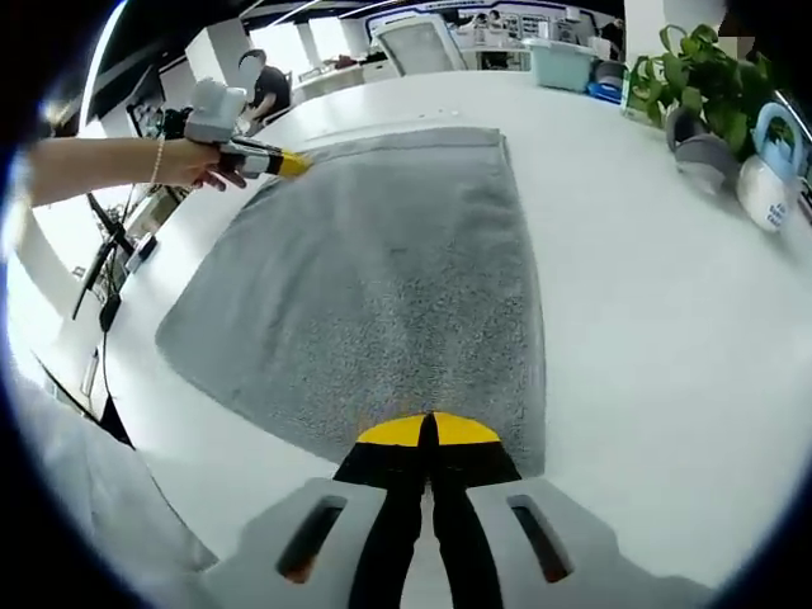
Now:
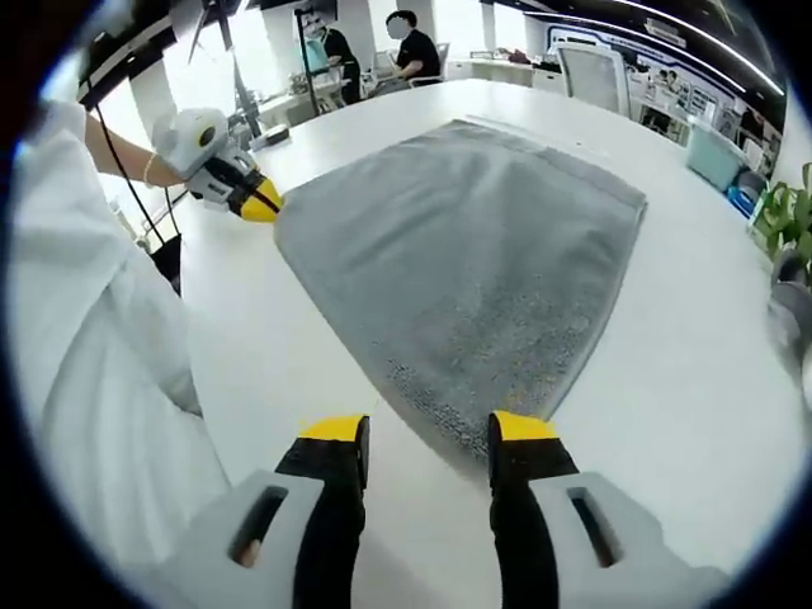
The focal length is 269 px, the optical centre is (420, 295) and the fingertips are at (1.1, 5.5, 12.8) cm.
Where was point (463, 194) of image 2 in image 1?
[326, 226]
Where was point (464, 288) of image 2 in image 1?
[381, 324]
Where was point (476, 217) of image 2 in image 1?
[350, 242]
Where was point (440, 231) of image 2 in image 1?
[325, 275]
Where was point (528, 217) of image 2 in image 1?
[402, 211]
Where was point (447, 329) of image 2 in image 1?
[390, 377]
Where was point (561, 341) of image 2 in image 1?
[506, 319]
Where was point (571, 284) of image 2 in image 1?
[481, 255]
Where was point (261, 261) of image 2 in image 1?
[184, 398]
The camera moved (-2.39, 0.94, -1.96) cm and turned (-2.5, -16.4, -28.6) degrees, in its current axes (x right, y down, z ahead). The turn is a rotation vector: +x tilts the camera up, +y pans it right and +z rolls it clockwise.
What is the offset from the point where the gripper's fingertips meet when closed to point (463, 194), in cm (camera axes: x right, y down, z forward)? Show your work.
In image 1: (326, 226)
Lens distortion: too large to triangulate
Depth: about 24.3 cm
Right of the camera: about 4.2 cm
Down from the camera: about -9.7 cm
From the fingertips = (right, down, depth) - fingertips = (4.2, -9.7, 24.3) - (1.1, 5.5, 12.8) = (3.1, -15.2, 11.5) cm
Is that point where the fingertips would close? no
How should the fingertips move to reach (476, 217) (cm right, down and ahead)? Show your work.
In image 1: (350, 242)
Lens distortion: too large to triangulate
Depth: about 22.0 cm
Right of the camera: about 4.8 cm
Down from the camera: about -6.7 cm
From the fingertips = (right, down, depth) - fingertips = (4.8, -6.7, 22.0) - (1.1, 5.5, 12.8) = (3.7, -12.2, 9.2) cm
Is that point where the fingertips would close? no
